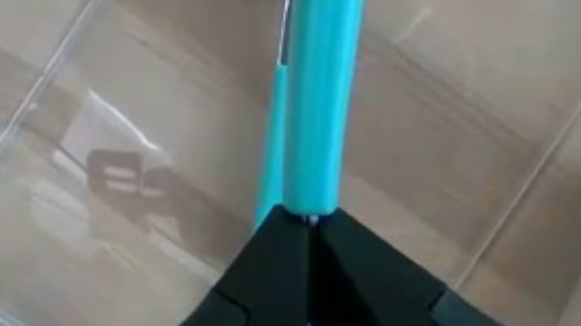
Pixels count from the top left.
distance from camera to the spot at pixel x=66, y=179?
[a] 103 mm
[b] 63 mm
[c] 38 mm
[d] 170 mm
[d] 170 mm
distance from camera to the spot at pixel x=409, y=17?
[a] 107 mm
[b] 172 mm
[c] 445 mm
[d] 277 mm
[b] 172 mm
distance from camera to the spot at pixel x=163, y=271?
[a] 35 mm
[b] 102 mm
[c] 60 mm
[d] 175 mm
[d] 175 mm
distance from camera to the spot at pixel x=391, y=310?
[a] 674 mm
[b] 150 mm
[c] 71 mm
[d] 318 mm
[c] 71 mm
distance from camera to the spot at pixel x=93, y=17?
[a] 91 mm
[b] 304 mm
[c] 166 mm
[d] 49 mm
[c] 166 mm
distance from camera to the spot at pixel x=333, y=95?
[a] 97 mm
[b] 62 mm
[a] 97 mm
